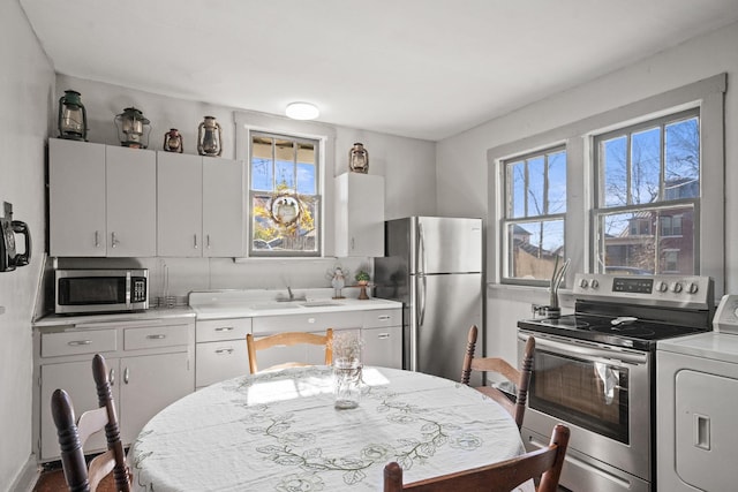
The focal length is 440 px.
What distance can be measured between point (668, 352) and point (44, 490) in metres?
3.46

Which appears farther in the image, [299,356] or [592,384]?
[299,356]

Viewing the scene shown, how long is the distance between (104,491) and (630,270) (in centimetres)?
361

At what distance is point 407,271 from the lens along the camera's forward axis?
156 inches

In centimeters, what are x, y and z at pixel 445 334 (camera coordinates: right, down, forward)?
(71, 82, 402)

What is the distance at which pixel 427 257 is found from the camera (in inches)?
156

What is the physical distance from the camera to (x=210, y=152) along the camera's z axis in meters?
3.61

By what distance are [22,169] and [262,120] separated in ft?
6.44

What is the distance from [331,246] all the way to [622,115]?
104 inches

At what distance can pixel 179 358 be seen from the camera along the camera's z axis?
120 inches

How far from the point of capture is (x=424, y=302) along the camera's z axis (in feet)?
12.9

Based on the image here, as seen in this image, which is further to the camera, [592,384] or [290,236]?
[290,236]

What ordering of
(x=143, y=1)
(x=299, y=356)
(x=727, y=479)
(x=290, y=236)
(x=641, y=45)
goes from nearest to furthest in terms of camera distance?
(x=727, y=479) → (x=143, y=1) → (x=641, y=45) → (x=299, y=356) → (x=290, y=236)

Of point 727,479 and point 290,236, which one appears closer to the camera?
point 727,479

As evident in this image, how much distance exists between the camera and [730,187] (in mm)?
2490

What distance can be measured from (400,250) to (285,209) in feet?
3.82

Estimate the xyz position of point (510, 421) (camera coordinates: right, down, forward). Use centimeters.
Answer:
(47, 58, 144)

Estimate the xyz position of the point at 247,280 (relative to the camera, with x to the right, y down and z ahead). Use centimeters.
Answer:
(-110, 31, 393)

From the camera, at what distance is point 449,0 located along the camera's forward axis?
2.28 metres

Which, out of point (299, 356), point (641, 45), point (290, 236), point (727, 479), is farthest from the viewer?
point (290, 236)

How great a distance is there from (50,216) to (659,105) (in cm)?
412

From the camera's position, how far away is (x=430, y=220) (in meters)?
3.98

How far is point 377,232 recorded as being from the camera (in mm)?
4242
